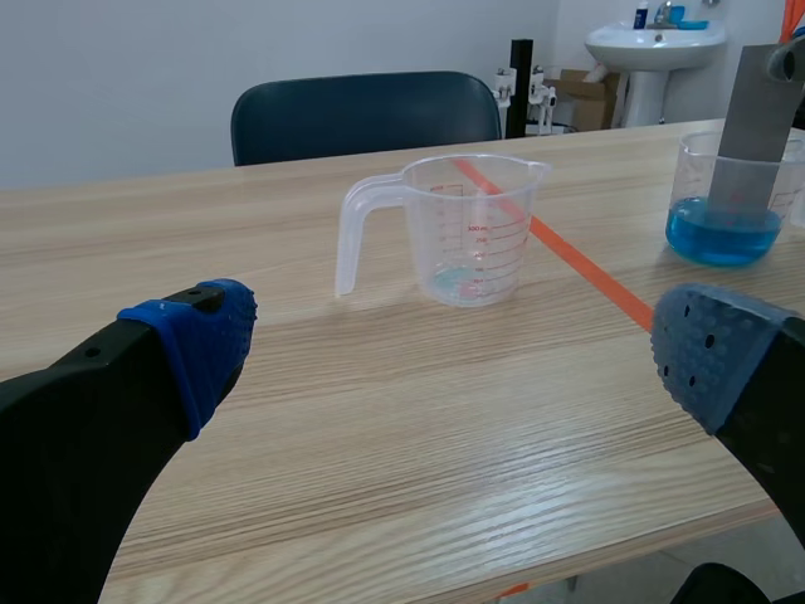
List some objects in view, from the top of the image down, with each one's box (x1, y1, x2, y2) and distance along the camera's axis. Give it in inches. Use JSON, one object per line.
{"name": "white pedestal sink", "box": [585, 21, 726, 127], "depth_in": 83.9}
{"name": "cardboard box", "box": [545, 69, 620, 132], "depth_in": 96.4}
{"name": "dark blue chair", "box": [231, 72, 501, 166], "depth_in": 30.2}
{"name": "clear plastic measuring cup", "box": [667, 132, 805, 266], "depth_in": 14.1}
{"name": "clear plastic measuring cup", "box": [336, 155, 551, 307], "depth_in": 11.5}

